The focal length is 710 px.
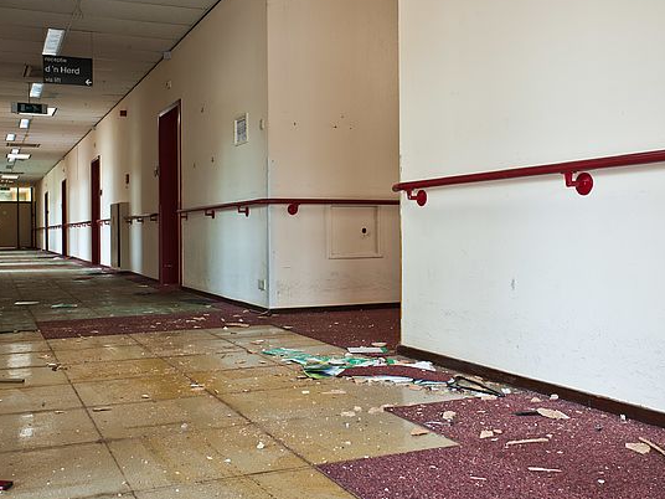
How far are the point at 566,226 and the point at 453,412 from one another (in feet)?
3.02

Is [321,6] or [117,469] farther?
[321,6]

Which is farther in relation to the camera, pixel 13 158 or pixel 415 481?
pixel 13 158

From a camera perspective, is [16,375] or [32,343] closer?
[16,375]

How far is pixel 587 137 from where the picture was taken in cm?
294

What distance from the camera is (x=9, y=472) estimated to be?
2.10 m

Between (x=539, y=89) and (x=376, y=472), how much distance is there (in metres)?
1.90

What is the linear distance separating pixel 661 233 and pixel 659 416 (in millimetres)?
657

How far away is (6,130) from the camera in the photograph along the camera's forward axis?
1581 cm

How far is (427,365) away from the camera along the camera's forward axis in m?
3.87

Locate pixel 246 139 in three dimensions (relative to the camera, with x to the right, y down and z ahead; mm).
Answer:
(-814, -1030, 6685)

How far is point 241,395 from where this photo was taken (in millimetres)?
3136

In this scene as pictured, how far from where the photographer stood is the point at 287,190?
625 centimetres

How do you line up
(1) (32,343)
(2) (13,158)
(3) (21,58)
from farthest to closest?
(2) (13,158) > (3) (21,58) > (1) (32,343)

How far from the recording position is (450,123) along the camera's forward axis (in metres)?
3.80

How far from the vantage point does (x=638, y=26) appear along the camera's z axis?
2728 mm

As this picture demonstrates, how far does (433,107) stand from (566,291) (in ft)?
4.52

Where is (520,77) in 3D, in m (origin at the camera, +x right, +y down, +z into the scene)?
(0.85, -0.78, 3.31)

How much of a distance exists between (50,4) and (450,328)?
228 inches

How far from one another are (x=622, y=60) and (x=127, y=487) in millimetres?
2336

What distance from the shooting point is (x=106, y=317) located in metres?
6.08

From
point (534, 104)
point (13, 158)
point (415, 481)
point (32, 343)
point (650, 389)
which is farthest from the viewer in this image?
point (13, 158)

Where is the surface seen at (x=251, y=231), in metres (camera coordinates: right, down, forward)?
(-0.77, -0.17, 6.67)
